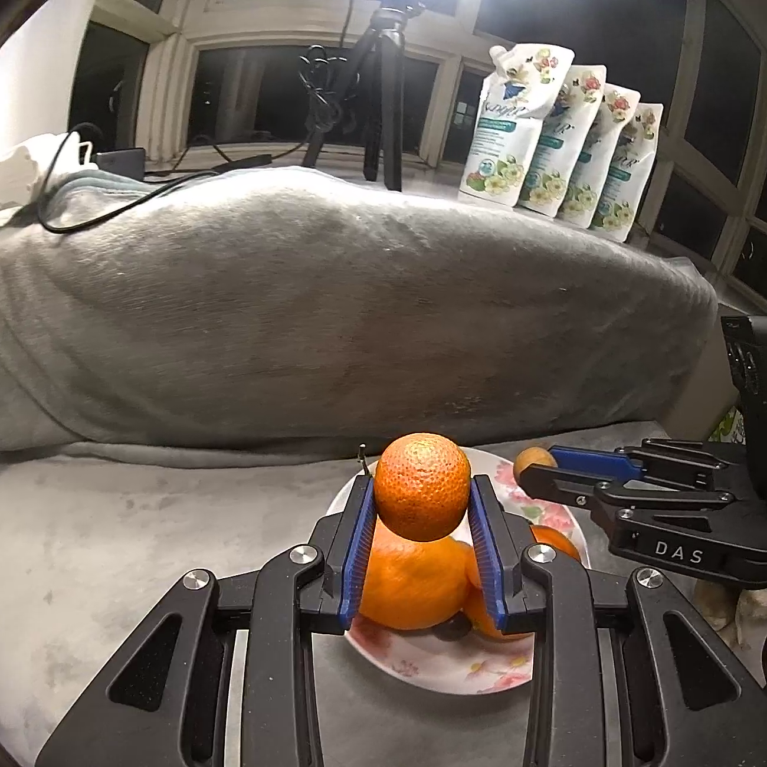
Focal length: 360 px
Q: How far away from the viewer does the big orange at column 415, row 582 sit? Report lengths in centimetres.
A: 14.6 cm
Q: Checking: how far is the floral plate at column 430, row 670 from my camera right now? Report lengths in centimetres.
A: 15.0 cm
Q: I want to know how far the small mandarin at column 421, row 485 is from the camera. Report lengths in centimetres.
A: 10.5 cm
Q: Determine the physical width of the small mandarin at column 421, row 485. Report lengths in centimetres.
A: 3.0 cm
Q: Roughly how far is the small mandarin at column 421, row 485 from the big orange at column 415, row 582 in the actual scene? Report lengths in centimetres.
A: 7.1 cm
